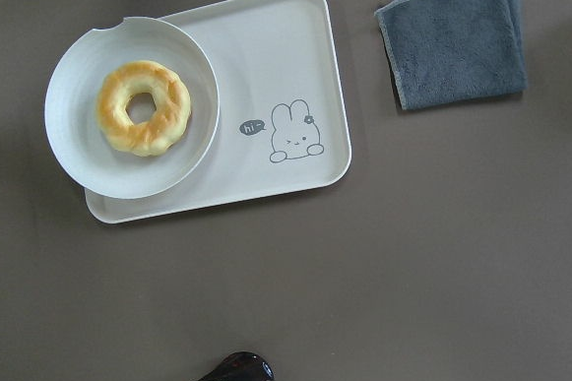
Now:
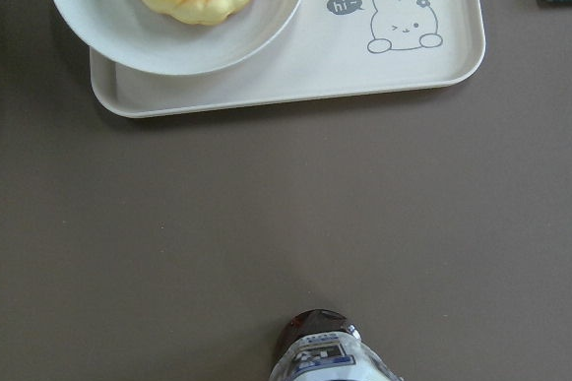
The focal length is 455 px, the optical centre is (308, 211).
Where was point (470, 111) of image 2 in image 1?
[346, 202]
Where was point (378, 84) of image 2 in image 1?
[278, 186]
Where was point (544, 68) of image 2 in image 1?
[402, 164]
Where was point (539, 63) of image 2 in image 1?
[398, 160]
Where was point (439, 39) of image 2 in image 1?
[321, 148]
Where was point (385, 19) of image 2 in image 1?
[281, 135]
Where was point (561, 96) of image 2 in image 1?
[416, 185]
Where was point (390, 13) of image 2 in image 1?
[285, 130]
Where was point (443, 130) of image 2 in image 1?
[327, 217]
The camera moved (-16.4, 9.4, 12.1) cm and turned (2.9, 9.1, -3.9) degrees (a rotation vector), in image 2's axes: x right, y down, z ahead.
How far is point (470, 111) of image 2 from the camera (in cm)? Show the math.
Match in image 1: (346, 202)
Lens distortion: small
Corrected for the turn = (346, 202) rotated by (-2.9, -9.1, 3.9) degrees = (273, 225)
Shift in x = 273 − 470 = -197 px
Pixels from centre = 273 − 308 = -35 px
Depth = (focal length × move right − pixels from centre × move ahead) / shift = (455 × (-16.4) − (-35) × 12.1) / (-197) = (-7462 − (-423.5)) / (-197) = -7038.5 / (-197) = 35.7 cm
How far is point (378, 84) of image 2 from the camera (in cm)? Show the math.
Match in image 1: (278, 186)
Lens distortion: small
Corrected for the turn = (278, 186) rotated by (-2.9, -9.1, 3.9) degrees = (205, 204)
Shift in x = 205 − 378 = -173 px
Pixels from centre = 205 − 308 = -103 px
Depth = (focal length × move right − pixels from centre × move ahead) / shift = (455 × (-16.4) − (-103) × 12.1) / (-173) = (-7462 − (-1246.3)) / (-173) = -6215.7 / (-173) = 35.9 cm
